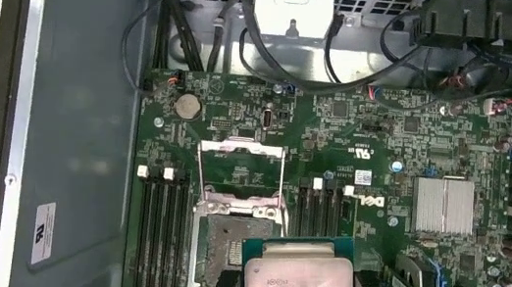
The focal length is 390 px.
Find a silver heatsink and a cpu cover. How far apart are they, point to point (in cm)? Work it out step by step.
Silver heatsink: at (444, 204), depth ~ 30.1 cm
Cpu cover: at (244, 146), depth ~ 31.2 cm
Offset in the image plane ~ 16.3 cm
Depth offset = 31.2 - 30.1 = 1.1 cm
Straight-line distance = sqrt(offset in the image plane**2 + depth offset**2) = sqrt(16.3**2 + 1.1**2) = 16.3 cm
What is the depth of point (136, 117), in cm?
31.4
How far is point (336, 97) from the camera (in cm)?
31.7
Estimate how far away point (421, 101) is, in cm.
31.6
